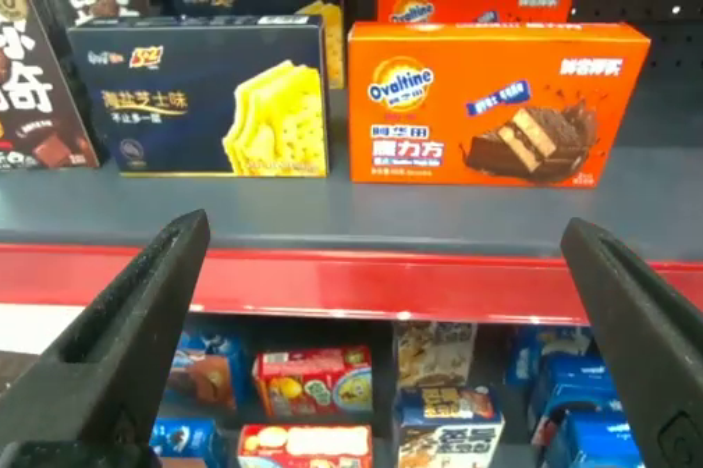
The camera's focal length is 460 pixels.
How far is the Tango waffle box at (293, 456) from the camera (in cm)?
52.5
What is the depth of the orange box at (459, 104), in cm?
28.9
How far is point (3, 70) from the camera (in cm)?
30.8
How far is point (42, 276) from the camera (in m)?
0.305
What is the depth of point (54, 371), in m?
0.075
